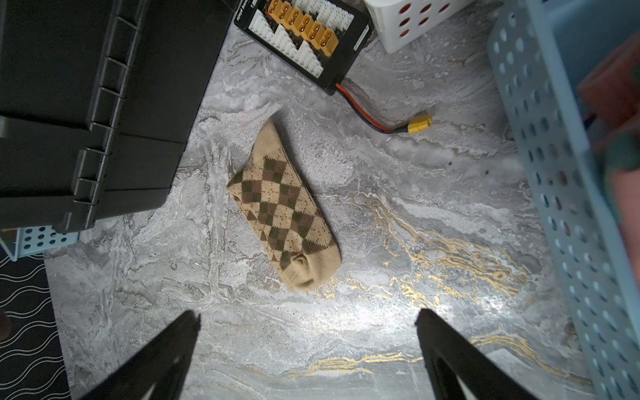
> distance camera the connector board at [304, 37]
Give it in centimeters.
That's 21.9cm.
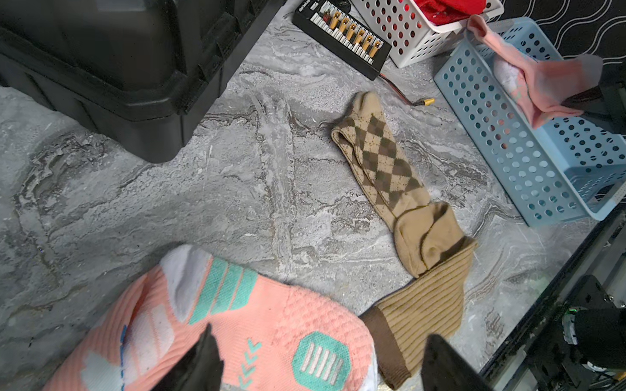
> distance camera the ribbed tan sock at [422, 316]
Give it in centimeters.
That's 31.0cm.
